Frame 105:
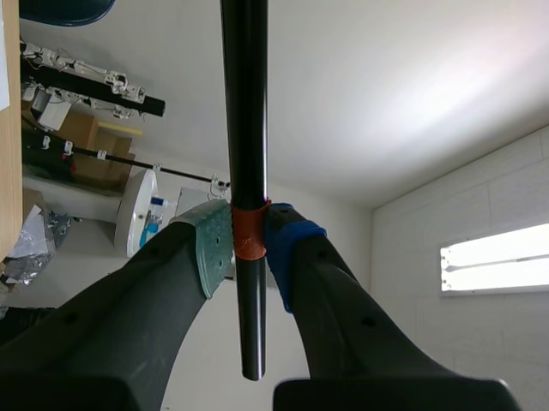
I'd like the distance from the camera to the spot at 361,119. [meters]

1.72 m

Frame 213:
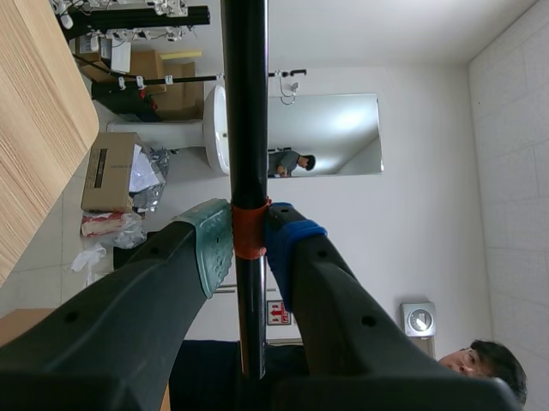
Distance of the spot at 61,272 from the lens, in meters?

1.55 m

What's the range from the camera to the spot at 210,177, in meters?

2.34 m

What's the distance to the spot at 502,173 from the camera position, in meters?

2.09 m

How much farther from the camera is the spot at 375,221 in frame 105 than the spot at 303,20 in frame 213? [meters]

0.88 m

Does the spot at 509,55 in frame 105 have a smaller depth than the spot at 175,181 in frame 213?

yes

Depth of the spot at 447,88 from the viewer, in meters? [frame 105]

1.44 m

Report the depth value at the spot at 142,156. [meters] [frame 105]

2.30 m

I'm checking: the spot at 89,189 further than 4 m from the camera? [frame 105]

no

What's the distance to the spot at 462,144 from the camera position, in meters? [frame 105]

1.81 m

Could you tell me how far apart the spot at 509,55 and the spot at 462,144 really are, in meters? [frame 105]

0.63 m

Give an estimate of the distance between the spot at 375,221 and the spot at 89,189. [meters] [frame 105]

2.09 m

